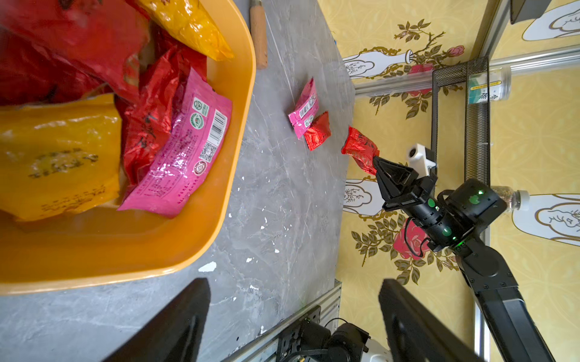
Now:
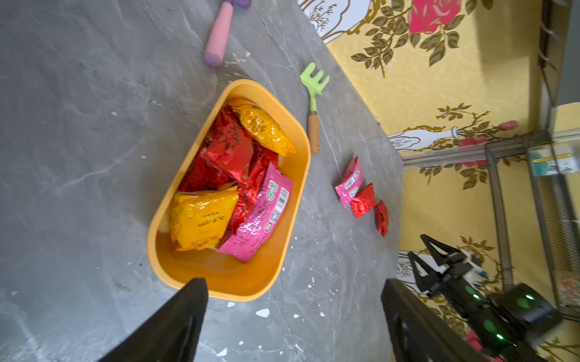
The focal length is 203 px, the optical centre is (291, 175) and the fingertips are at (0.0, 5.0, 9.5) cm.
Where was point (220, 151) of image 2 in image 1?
[46, 9]
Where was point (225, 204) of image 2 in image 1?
[91, 133]
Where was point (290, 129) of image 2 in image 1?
[221, 16]
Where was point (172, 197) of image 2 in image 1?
out of view
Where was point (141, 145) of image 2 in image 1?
out of view
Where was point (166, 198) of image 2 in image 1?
out of view
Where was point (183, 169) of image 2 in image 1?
out of view
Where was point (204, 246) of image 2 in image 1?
[85, 206]
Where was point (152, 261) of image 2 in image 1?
out of view
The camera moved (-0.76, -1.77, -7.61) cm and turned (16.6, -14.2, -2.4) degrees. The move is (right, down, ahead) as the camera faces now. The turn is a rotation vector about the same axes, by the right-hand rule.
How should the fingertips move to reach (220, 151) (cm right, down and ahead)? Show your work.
Same point in image 1: (46, 9)
Lens distortion: small
Without the rotation = (46, 9) rotated by (-16.6, 14.2, 2.4) degrees = (169, 105)
Parallax in x = 169 - 220 = -51 px
Pixels from centre = 169 - 291 = -122 px
Depth = (focal length * move right - pixels from centre * move ahead) / parallax = (203 * (-0.76) - (-122) * (-7.61)) / (-51) = (-154.28 - 928.42) / (-51) = -1082.7 / (-51) = 21.2 cm
Right of the camera = (x - centre x) * depth / focal length = (220 - 291) * 21.2 / 203 = -7.4 cm
Down from the camera = (y - centre y) * depth / focal length = (151 - 175) * 21.2 / 203 = -2.5 cm
Offset = (right, down, depth) - fingertips = (-7.4, -2.5, 21.2) - (0.0, 5.0, 9.5) = (-7.4, -7.5, 11.7) cm
Between the fingers? no
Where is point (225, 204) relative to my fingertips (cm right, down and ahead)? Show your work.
Same point in image 1: (91, 133)
Lens distortion: small
Without the rotation = (91, 133) rotated by (-16.6, 14.2, 2.4) degrees = (175, 189)
Parallax in x = 175 - 225 = -50 px
Pixels from centre = 175 - 291 = -116 px
Depth = (focal length * move right - pixels from centre * move ahead) / parallax = (203 * (-0.76) - (-116) * (-7.61)) / (-50) = (-154.28 - 882.76) / (-50) = -1037.04 / (-50) = 20.7 cm
Right of the camera ≈ -6.7 cm
Down from the camera ≈ 2.8 cm
Offset = (right, down, depth) - fingertips = (-6.7, 2.8, 20.7) - (0.0, 5.0, 9.5) = (-6.7, -2.2, 11.2) cm
Between the fingers? no
